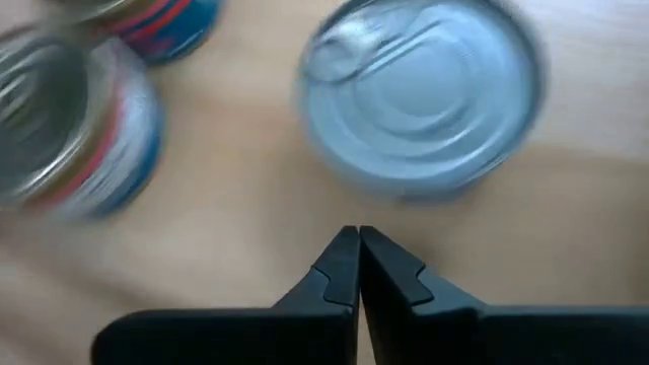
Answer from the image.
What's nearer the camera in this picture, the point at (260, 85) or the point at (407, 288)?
The point at (407, 288), I think.
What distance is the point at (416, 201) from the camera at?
137 millimeters.
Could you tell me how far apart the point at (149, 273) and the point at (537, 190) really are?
It comes to 195 millimeters.
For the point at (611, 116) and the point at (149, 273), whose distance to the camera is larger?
That would be the point at (149, 273).
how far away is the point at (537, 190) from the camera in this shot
It's roughly 129 millimeters from the lens.
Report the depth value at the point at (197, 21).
Approximately 180 millimeters.
